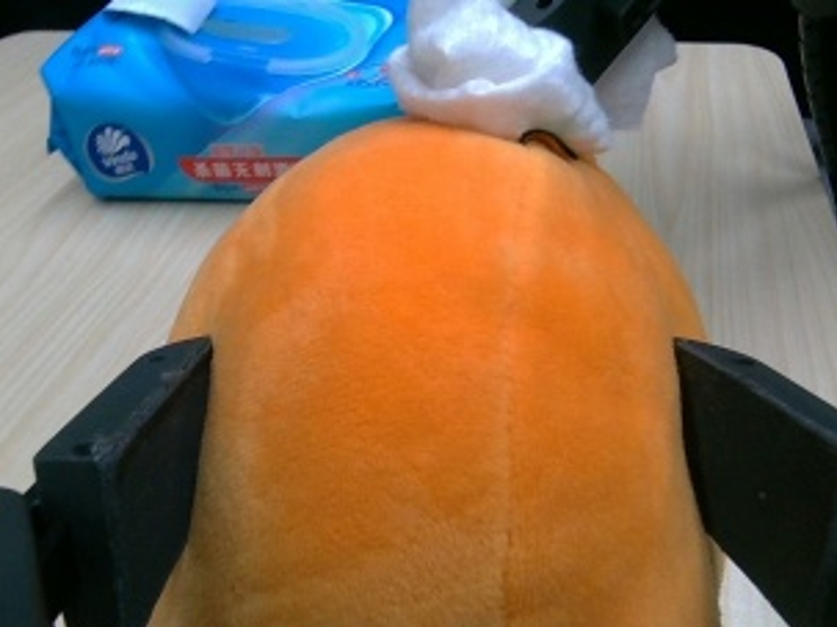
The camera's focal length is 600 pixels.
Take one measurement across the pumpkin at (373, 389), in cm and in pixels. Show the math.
Actual size ≈ 6.6 cm
Edges: (210, 388), (677, 392)
Size in pixels = √((677 - 210)² + (392 - 388)²) = 467 px
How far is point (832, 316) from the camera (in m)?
0.218
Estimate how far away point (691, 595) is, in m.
0.076
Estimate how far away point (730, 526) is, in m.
0.081
